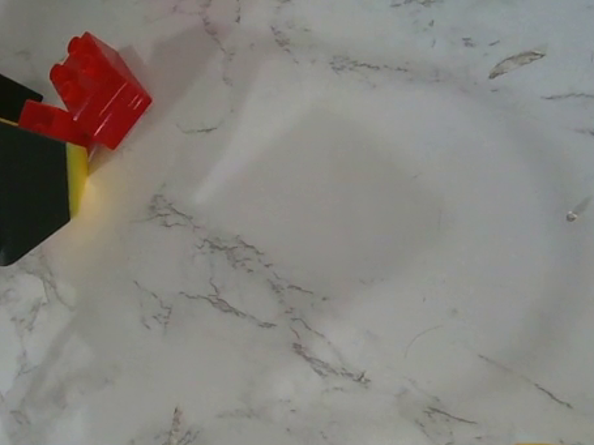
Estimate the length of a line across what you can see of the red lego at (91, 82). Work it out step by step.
True size: about 4.7 cm
Edge pixels: (66, 58), (133, 124)
Size in pixels = sqrt((133 - 66)^2 + (124 - 58)^2) = 94 px
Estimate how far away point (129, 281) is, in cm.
22.9
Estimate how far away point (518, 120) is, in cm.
14.9
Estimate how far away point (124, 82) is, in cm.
23.4
